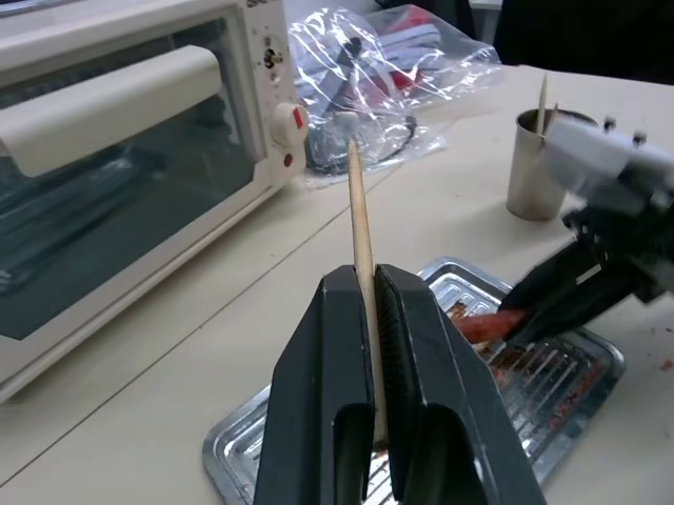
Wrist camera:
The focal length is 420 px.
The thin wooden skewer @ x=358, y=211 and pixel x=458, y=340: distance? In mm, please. 63 mm.
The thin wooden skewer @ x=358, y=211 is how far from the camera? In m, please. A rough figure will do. 0.13 m.
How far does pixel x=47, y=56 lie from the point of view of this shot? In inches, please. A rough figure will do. 8 in.
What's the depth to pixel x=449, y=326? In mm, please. 74 mm.
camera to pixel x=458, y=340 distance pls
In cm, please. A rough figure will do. 7 cm.
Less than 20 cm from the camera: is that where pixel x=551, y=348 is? No.
